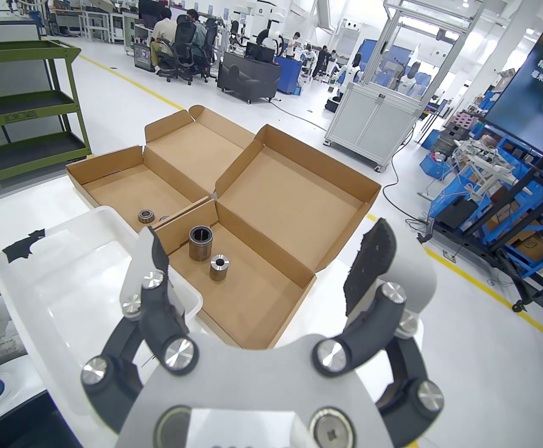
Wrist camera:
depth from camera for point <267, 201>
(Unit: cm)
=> about 50.1 cm
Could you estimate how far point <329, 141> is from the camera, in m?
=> about 2.911 m
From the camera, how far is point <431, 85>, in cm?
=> about 204.9 cm
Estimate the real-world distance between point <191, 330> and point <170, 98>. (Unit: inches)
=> about 116.4 in
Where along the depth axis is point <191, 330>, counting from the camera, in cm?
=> about 37.1 cm
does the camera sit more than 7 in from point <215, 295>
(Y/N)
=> Y
